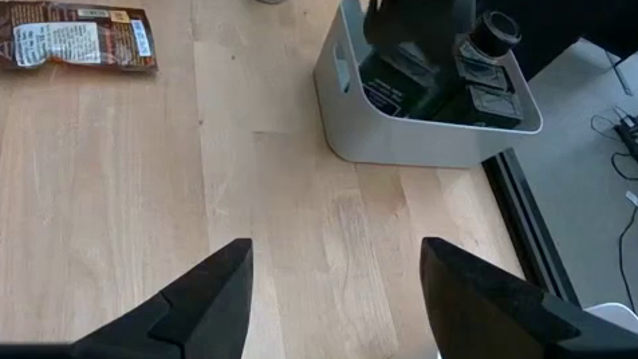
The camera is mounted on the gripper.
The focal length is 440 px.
[request] Find the depth of the spot at pixel (544, 306). Measure in cm.
[reply] 7.1 centimetres
[request] For this image, determine the depth of the spot at pixel (630, 97). Measure in cm.
[reply] 257.8 centimetres
[request] What's the distance from my viewpoint to the spot at pixel (637, 47) (cm)?
[reply] 264.1 centimetres
[request] Please report the distance between the lens and the spot at pixel (42, 247). Measure in cm.
[reply] 27.5 centimetres
[request] Which is the far one, the spot at pixel (32, 141) or the spot at pixel (488, 121)?
[reply] the spot at pixel (488, 121)
